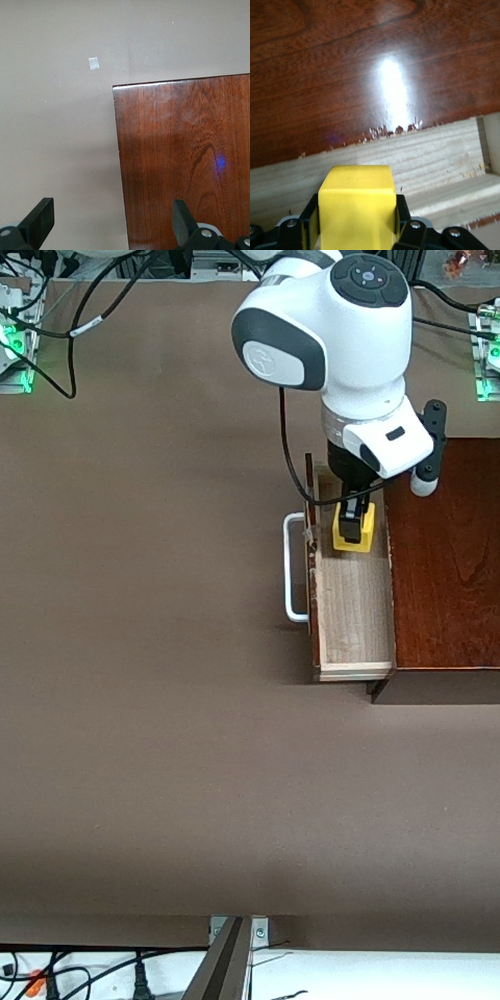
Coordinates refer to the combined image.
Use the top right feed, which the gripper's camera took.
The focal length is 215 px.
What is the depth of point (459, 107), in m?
0.179
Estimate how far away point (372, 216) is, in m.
0.135
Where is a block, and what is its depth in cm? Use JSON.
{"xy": [357, 211], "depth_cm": 13.5}
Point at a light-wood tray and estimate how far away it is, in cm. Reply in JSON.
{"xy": [439, 167], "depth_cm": 27.1}
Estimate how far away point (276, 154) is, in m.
0.157
